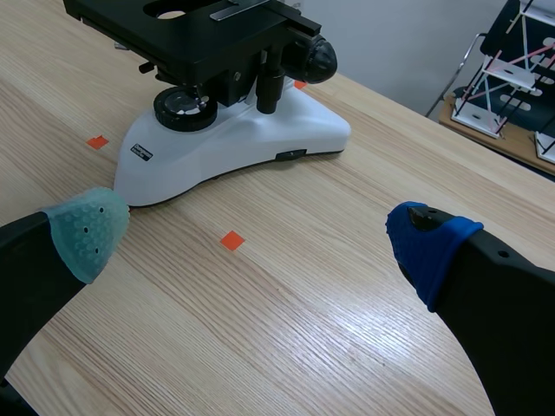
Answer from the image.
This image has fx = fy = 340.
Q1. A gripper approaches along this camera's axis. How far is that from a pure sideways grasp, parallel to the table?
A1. 51°.

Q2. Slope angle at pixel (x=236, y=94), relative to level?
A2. 85°.

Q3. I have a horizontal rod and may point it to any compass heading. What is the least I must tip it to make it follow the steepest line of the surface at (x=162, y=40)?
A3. 3°.

